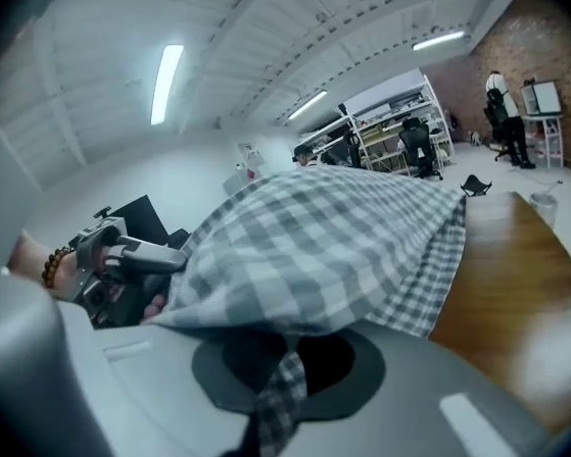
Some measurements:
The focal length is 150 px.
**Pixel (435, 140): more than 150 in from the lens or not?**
Nope.

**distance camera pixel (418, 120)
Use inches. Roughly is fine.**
It's about 59 in away.

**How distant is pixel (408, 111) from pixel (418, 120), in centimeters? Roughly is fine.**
Just about 87 cm.

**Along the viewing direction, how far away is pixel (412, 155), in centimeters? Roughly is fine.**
I'd estimate 177 cm.

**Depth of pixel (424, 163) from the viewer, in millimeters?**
Pixel (424, 163) sits about 1707 mm away.

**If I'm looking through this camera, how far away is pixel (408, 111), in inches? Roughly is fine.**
The depth is 77 in.

